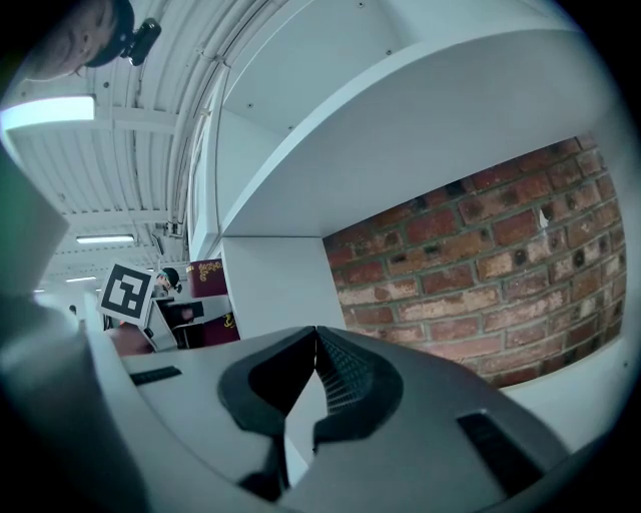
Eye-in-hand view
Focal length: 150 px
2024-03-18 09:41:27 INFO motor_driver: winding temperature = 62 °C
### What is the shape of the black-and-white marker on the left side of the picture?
The black-and-white marker is square.

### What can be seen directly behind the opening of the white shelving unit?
A brick wall is visible behind the opening of the white shelving unit.

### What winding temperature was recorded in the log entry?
The recorded winding temperature was 62 °C.

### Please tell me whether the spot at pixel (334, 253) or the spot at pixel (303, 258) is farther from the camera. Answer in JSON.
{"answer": "spot at pixel (334, 253)"}

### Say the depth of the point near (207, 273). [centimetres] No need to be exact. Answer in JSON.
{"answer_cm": 19}

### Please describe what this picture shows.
The picture shows a fisheye view of a gripper with dark fingertips in front of a white shelving unit and a brick surface, with a white-ceilinged room and people in the background.

